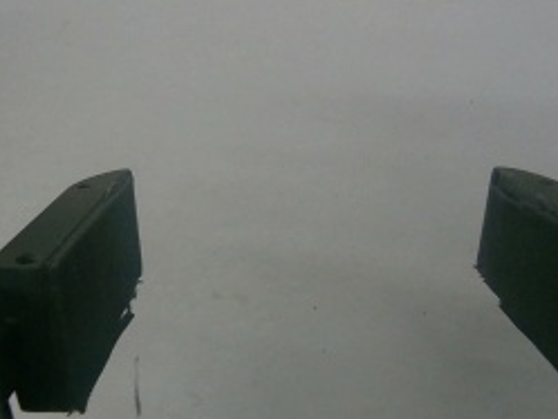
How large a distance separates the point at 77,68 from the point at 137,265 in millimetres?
132

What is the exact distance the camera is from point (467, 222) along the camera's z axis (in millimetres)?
142

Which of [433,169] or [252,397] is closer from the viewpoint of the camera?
[252,397]

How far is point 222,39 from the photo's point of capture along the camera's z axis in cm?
19.1

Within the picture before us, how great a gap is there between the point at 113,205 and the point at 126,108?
10.5 cm

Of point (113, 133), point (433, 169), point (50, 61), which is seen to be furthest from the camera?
point (50, 61)

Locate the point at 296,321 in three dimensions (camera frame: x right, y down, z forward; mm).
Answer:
(5, 31, 134)

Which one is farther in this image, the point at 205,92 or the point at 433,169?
the point at 205,92

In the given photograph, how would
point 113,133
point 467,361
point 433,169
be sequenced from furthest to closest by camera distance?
1. point 113,133
2. point 433,169
3. point 467,361

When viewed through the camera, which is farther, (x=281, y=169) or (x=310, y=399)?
(x=281, y=169)

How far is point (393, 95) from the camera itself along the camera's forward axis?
0.548 ft

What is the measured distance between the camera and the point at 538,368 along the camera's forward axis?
0.12m

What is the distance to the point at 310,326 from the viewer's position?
134 mm

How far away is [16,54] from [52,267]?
17.8 cm

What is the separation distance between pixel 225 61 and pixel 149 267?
8.5 centimetres

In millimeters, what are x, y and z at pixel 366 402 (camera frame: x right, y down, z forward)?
(22, 48, 122)

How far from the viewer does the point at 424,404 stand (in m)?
0.12

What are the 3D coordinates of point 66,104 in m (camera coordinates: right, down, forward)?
(-0.083, -0.041, 0.187)

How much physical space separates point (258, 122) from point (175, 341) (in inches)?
3.07

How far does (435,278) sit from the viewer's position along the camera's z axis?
135 mm

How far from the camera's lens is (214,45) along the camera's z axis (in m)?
0.19

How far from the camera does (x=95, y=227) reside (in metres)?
0.08

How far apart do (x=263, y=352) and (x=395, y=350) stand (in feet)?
0.11
